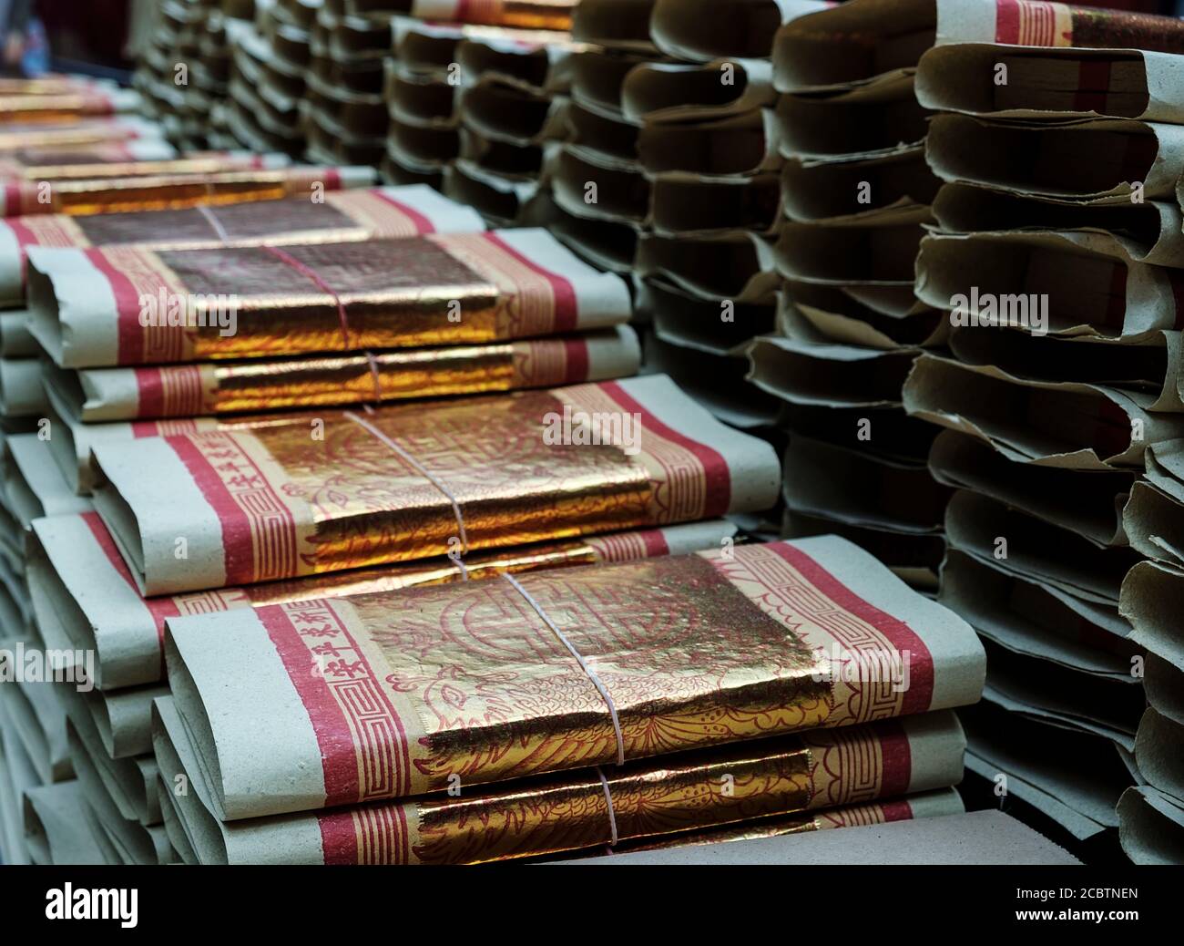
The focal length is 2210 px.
Point (827, 297) and the folded paper sheet @ (556, 673) differ in depth, and the closer of them is the folded paper sheet @ (556, 673).
The range from the camera to point (404, 652) is 74 centimetres.
The range from the camera to point (507, 739) is 71 centimetres.
The actual distance between the folded paper sheet @ (556, 673) and point (827, 297) is close to 25 centimetres.
In camera coordinates, point (944, 87) has a depth of 81 centimetres.
